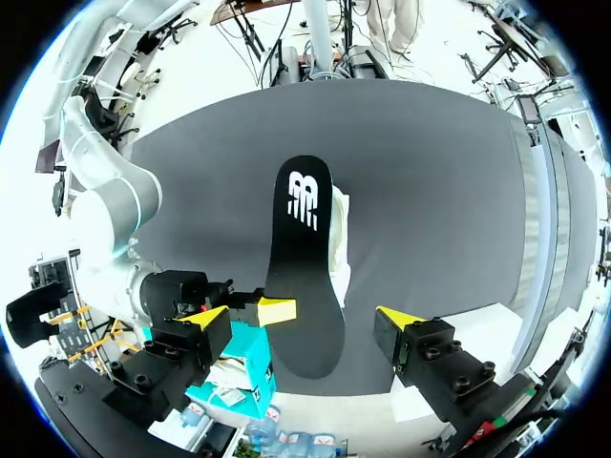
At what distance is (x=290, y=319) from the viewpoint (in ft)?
0.66

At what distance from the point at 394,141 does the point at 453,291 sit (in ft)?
1.42

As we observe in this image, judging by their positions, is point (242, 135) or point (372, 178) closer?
point (372, 178)

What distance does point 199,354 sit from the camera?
0.216ft

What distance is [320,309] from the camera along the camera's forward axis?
0.20m

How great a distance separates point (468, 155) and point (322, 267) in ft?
1.78

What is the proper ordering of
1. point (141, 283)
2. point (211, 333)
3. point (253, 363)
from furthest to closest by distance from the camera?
point (253, 363)
point (141, 283)
point (211, 333)

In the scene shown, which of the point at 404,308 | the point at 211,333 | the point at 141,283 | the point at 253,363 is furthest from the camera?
the point at 404,308

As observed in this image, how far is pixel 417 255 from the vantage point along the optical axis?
44.3 centimetres

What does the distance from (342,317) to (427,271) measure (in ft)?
1.21

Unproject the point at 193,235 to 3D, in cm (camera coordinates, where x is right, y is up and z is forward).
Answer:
(-32.9, -0.3, 53.8)

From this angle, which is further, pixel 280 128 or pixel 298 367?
pixel 280 128

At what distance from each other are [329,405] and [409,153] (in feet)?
2.75

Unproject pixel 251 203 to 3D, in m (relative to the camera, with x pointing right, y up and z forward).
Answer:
(-0.133, 0.077, 0.498)

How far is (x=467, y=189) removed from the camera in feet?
1.32

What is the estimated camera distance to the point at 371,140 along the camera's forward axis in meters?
0.43

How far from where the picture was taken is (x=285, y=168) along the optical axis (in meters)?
0.20

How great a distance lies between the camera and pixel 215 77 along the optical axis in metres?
1.30

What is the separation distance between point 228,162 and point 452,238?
62.9 centimetres

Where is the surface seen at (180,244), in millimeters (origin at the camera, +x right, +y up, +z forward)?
(-386, -33, 550)

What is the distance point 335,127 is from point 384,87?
0.20 metres

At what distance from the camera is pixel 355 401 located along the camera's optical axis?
20.08 inches
